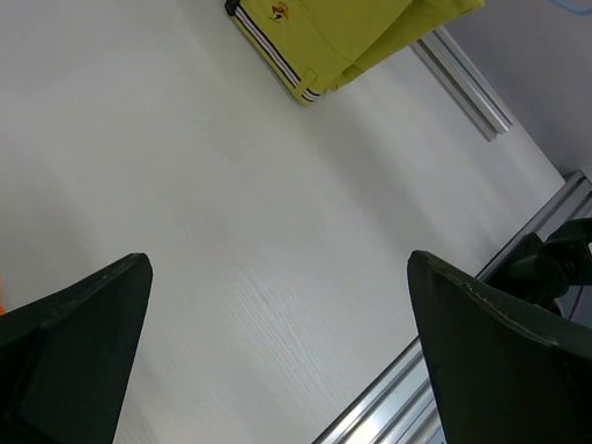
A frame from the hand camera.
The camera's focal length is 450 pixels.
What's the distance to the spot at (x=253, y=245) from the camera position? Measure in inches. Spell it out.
Twenty-two inches
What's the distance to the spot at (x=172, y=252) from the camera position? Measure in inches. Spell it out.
Twenty inches
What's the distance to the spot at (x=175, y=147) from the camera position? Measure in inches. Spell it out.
Twenty-two inches
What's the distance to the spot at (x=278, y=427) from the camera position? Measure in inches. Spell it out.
Twenty inches
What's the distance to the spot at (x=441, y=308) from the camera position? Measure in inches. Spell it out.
Five inches
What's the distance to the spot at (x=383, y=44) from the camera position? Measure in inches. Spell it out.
Twenty-one inches
